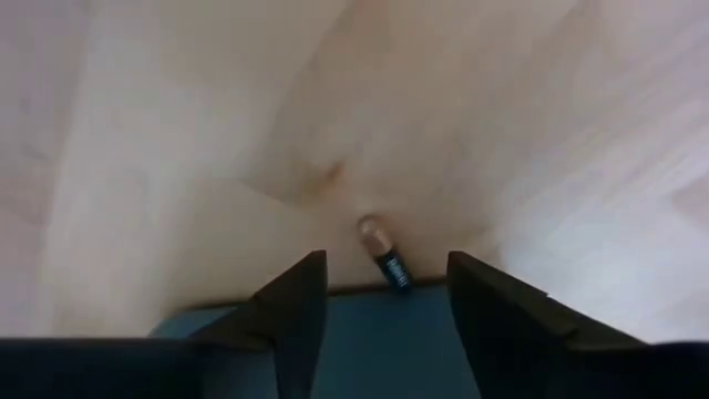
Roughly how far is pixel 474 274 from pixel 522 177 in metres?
0.054

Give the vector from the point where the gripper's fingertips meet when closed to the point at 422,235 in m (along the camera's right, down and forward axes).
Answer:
(0.016, -0.005, 0.034)

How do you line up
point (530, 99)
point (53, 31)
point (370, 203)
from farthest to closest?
point (370, 203)
point (530, 99)
point (53, 31)

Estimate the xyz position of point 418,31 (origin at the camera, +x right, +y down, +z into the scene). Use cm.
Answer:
(1.5, -4.3, 8.9)

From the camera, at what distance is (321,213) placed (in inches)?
5.15

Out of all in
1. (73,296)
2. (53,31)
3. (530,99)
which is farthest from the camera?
(73,296)

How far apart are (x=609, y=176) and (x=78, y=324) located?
0.791 feet

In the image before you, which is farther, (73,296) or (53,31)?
(73,296)

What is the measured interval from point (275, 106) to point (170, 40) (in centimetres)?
2.9

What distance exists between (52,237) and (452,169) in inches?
5.80

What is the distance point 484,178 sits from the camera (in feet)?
0.408

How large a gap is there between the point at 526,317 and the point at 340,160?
0.070m

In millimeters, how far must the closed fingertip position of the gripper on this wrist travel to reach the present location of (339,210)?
31

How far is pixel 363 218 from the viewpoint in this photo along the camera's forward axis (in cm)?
13.4

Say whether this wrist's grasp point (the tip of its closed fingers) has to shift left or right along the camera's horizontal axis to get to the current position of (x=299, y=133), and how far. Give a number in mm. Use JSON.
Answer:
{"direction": "left", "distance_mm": 28}

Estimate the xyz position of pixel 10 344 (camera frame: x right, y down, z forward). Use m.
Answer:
(-0.033, 0.013, 0.033)

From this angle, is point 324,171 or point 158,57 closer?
point 158,57

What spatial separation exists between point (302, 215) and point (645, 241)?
0.490 feet

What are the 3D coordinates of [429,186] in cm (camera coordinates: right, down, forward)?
(2.5, -0.5, 12.5)

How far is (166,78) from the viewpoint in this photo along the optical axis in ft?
0.304

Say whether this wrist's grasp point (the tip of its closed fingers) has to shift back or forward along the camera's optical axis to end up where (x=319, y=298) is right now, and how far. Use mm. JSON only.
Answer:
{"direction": "back", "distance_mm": 22}

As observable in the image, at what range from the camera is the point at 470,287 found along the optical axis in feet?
0.292

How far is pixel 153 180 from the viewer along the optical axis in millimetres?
115

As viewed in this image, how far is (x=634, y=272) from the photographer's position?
173 millimetres

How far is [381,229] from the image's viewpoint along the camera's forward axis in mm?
139

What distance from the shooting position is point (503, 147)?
11.6 centimetres

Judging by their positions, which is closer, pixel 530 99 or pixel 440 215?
pixel 530 99
